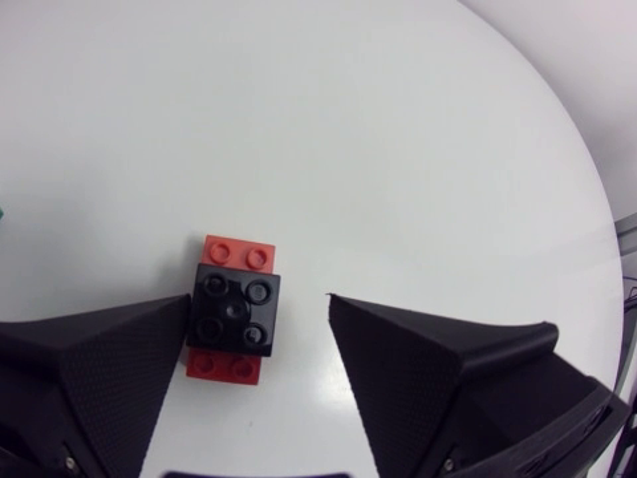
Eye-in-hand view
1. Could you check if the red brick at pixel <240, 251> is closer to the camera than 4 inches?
Nope.
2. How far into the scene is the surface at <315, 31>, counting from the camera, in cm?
The depth is 20.6 centimeters.
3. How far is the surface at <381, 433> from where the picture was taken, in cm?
8.2 centimeters.
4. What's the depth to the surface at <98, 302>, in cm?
Approximately 11.6 centimeters.
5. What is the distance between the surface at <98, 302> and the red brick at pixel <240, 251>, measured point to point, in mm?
Straight line: 77 millimeters.
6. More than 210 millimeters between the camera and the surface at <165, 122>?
Nope.
